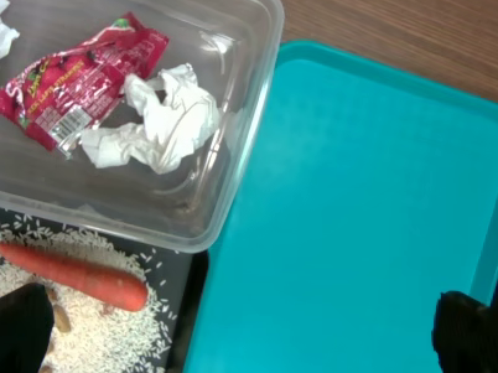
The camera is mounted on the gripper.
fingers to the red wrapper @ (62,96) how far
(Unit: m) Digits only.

0.283

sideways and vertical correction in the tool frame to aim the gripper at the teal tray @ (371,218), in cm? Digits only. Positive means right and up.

[12.7, -15.4]

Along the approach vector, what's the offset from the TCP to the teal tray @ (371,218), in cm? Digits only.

26.5

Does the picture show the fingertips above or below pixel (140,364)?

above

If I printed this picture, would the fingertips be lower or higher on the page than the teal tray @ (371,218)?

lower

